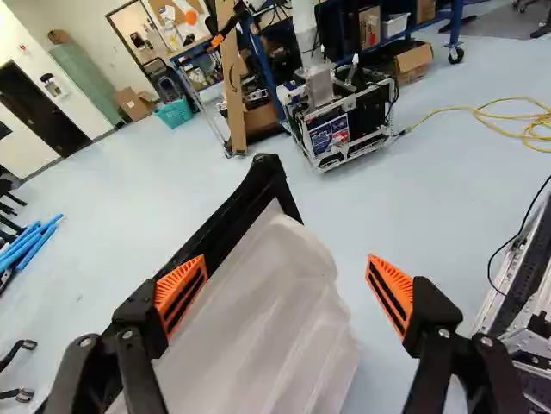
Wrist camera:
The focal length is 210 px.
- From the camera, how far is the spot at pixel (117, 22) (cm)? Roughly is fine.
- 489 cm
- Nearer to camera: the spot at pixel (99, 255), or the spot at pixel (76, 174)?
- the spot at pixel (99, 255)
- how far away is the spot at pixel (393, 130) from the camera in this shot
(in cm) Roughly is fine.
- 153 cm
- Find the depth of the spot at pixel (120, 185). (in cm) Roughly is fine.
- 257 cm
